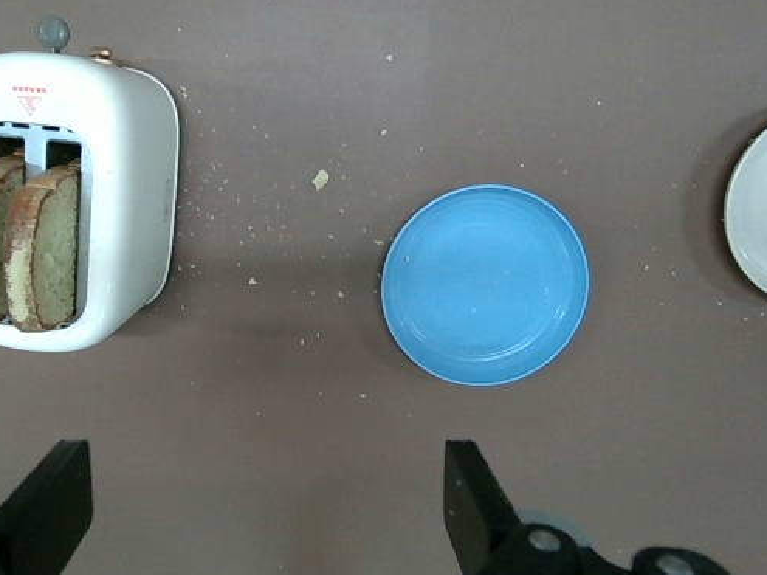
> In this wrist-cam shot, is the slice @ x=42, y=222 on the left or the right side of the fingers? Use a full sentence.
Relative to my fingers, the slice @ x=42, y=222 is on my left.
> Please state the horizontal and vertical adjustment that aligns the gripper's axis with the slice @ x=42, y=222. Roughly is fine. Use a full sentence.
The in-plane displacement from the gripper axis to the slice @ x=42, y=222 amounts to 16 centimetres to the left and 4 centimetres up.
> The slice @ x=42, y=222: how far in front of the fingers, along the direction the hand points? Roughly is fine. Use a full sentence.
The slice @ x=42, y=222 lies ahead of the gripper tips, along the gripper axis, by 22 centimetres.
